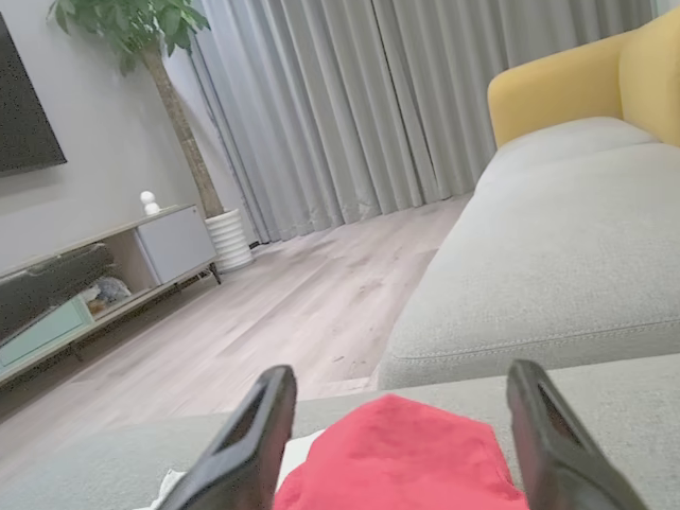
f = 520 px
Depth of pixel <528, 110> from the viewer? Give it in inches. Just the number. 104.0
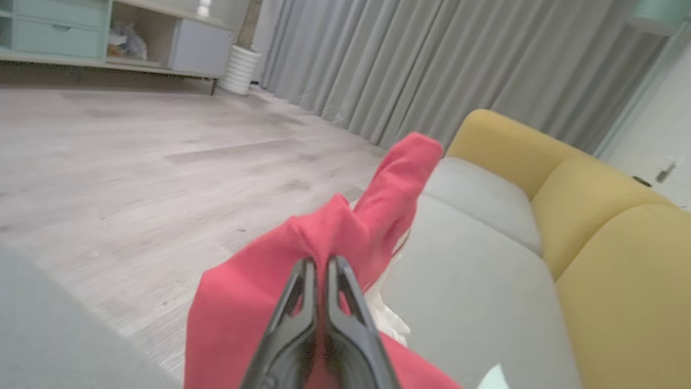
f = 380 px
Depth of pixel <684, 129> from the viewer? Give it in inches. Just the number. 71.9
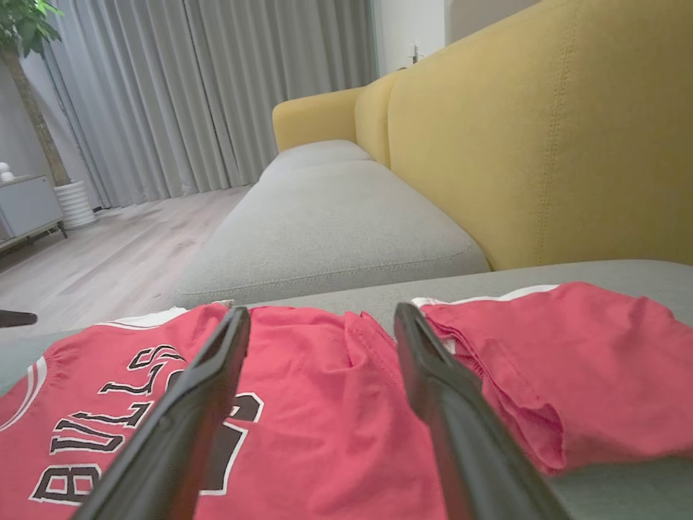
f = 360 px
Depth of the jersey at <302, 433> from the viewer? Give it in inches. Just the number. 8.6
